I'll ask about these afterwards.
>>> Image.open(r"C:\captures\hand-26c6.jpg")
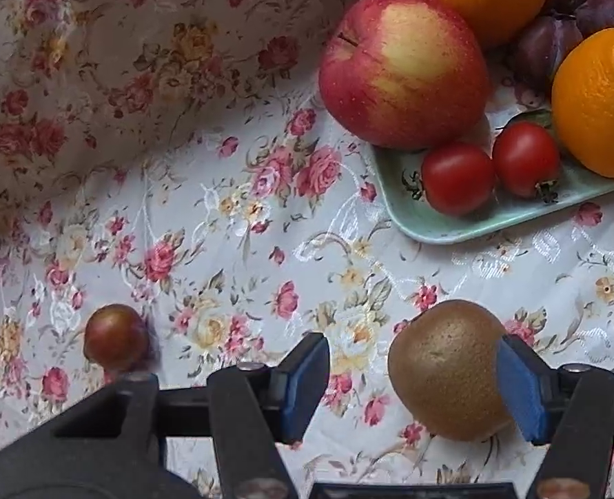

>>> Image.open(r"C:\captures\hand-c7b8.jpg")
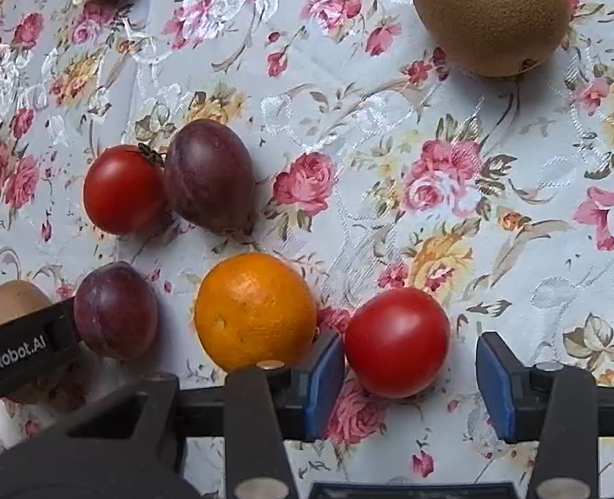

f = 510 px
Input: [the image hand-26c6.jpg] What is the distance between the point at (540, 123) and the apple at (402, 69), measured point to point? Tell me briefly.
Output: Estimated: 8.1 cm.
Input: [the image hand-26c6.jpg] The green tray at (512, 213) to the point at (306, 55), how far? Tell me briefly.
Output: About 14.6 cm, straight-line.
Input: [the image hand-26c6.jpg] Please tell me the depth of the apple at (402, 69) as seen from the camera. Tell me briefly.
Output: 18.5 cm, roughly.
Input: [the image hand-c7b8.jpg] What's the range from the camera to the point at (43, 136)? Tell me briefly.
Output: Looks like 22.5 cm.
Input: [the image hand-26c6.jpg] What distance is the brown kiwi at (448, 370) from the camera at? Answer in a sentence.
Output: I'd say 17.3 cm.
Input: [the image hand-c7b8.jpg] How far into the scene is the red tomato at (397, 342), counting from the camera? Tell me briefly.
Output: Maybe 13.0 cm.
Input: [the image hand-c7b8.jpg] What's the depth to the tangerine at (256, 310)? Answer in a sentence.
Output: The tangerine at (256, 310) sits about 15.1 cm away.
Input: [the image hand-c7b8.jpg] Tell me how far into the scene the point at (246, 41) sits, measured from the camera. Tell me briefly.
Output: 19.2 cm from the camera.
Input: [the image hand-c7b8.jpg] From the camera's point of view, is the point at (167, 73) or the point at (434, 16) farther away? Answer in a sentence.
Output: It's the point at (167, 73).
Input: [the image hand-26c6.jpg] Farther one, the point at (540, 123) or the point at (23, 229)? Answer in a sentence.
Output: It's the point at (23, 229).
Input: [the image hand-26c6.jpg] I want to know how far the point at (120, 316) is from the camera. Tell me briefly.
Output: Somewhere near 25.1 cm.
